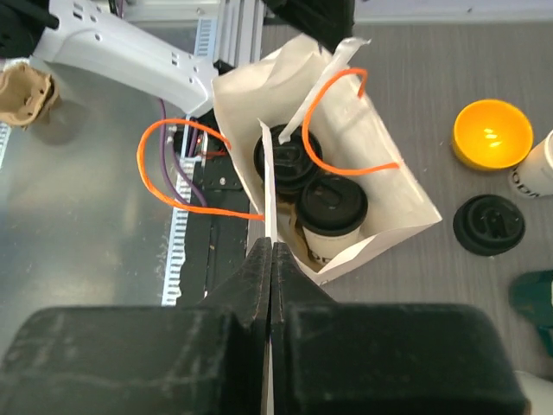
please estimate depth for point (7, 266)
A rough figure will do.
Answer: Estimated at 57 cm.
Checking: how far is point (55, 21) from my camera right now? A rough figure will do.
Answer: Roughly 30 cm.
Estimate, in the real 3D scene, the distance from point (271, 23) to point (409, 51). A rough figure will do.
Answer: Around 26 cm.
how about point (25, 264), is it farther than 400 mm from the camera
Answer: yes
